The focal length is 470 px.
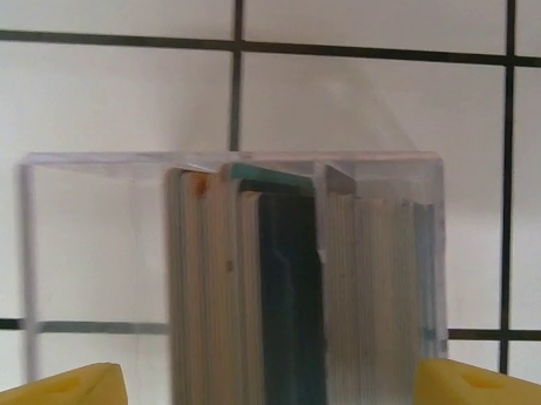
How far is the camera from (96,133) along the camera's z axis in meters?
0.160

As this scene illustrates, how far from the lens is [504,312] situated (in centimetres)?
16.8

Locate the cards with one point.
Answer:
(261, 326)

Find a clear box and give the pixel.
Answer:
[95,233]

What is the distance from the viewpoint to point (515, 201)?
170 mm

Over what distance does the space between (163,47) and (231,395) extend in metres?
0.120

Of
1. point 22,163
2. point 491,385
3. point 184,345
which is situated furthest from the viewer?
point 22,163

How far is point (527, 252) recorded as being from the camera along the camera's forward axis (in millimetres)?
170

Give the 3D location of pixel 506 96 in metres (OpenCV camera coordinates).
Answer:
(0.086, -0.038, 0.171)

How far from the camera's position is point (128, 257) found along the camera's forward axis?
0.159 metres

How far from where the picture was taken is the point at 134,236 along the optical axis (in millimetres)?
160

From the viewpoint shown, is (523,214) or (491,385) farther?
(523,214)

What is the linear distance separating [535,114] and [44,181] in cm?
17.8

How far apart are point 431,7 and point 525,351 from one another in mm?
130

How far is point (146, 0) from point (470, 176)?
13.2cm

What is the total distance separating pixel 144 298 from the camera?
6.26 inches

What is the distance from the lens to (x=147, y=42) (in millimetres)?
163

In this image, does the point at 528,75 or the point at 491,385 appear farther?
the point at 528,75

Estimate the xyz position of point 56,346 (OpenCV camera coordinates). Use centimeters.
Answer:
(-7.4, 5.0, 15.6)
